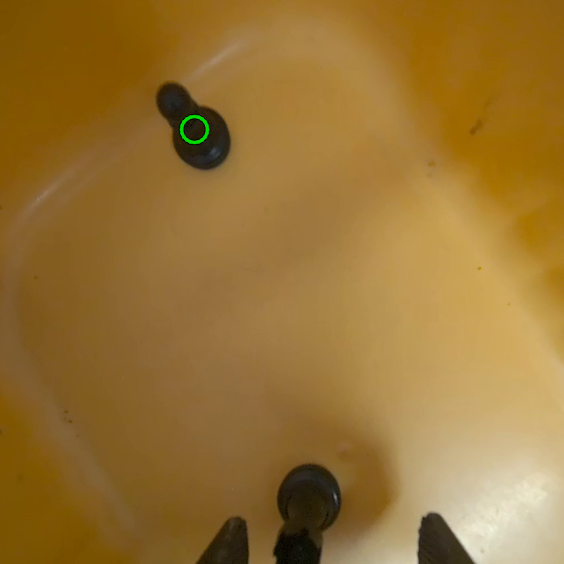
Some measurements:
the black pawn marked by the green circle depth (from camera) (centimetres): 10.8
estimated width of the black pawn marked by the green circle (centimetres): 1.5
